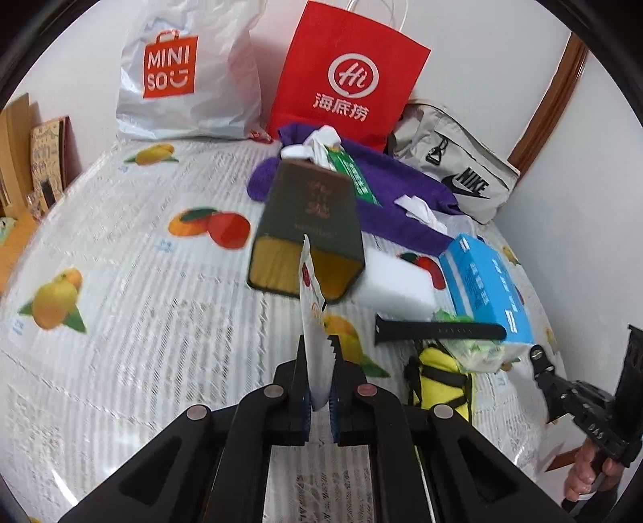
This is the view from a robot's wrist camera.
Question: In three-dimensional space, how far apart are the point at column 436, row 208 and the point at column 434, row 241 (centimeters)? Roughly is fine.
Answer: 14

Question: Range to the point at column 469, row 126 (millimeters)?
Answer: 362

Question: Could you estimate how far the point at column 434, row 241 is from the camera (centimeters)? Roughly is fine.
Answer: 30

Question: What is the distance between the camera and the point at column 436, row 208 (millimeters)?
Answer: 402

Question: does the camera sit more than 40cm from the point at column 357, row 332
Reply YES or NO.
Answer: NO

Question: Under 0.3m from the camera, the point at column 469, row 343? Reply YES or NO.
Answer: YES

